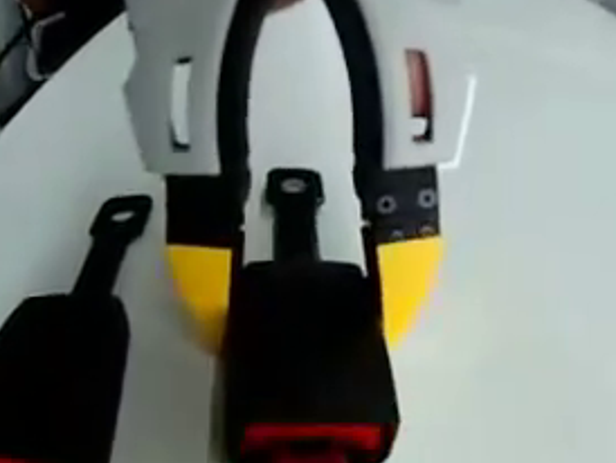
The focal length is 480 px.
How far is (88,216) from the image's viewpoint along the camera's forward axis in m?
0.23

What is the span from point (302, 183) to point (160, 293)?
0.289ft

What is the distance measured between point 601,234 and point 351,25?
0.21m

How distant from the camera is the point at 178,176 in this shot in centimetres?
13.7

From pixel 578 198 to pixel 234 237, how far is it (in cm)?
23.6

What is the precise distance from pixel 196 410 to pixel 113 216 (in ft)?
0.39

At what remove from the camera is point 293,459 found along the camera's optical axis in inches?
4.88

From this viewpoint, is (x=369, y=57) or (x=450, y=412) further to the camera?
(x=450, y=412)

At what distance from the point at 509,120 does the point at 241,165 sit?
0.913ft

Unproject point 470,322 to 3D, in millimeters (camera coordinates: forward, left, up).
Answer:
(191, -69, -36)

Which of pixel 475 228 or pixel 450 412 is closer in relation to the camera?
pixel 450 412

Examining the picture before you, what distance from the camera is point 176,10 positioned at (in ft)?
0.38

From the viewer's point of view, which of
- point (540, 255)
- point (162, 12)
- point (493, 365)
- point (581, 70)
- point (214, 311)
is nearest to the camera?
point (162, 12)

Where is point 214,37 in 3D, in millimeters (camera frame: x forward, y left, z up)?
(118, 24, 53)

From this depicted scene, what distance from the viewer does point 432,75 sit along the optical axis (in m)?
0.12

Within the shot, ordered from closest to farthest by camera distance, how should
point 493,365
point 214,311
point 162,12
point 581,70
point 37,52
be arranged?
1. point 162,12
2. point 214,311
3. point 493,365
4. point 581,70
5. point 37,52

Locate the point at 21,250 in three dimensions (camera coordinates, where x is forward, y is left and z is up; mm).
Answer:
(213, 146, -3)

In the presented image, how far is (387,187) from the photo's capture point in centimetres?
13.7

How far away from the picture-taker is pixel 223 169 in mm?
136

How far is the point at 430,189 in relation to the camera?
0.455 ft

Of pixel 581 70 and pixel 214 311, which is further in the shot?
pixel 581 70

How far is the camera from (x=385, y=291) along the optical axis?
15.0 cm

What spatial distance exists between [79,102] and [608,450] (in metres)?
0.40
